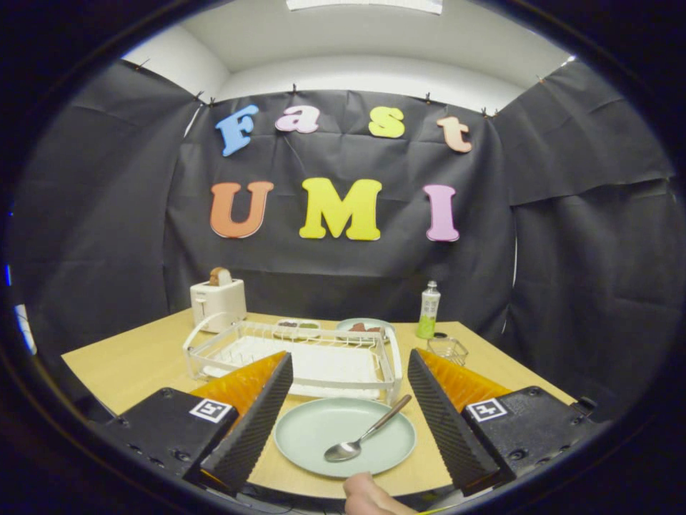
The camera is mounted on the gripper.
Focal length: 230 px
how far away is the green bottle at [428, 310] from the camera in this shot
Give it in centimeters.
66.4
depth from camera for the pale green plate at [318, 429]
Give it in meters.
0.232
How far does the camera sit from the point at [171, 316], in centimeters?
63.8
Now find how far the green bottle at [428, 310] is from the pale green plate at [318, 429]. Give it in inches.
21.1
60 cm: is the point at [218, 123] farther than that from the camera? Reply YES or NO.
YES.
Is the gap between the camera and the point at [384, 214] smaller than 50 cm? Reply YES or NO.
NO.
